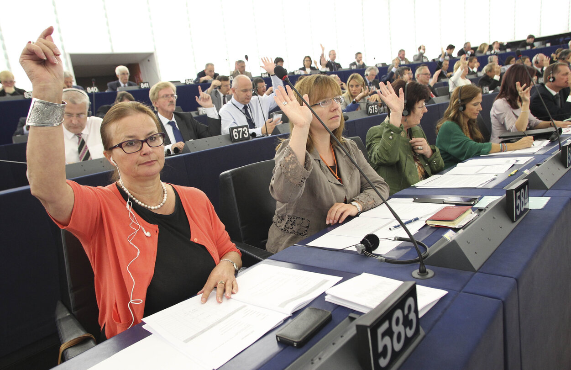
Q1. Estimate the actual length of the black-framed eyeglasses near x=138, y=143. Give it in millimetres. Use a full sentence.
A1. The actual length of the black-framed eyeglasses near x=138, y=143 is close to 139 mm.

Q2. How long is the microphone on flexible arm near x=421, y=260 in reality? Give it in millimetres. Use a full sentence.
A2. Taking its longest dimension, the microphone on flexible arm near x=421, y=260 measures about 522 mm.

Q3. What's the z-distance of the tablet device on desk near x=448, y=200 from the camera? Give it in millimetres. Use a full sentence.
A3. The z-distance from the camera to the tablet device on desk near x=448, y=200 is 1272 mm.

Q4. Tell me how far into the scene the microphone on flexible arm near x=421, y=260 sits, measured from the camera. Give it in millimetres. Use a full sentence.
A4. Along the camera's viewing axis, the microphone on flexible arm near x=421, y=260 is 872 mm out.

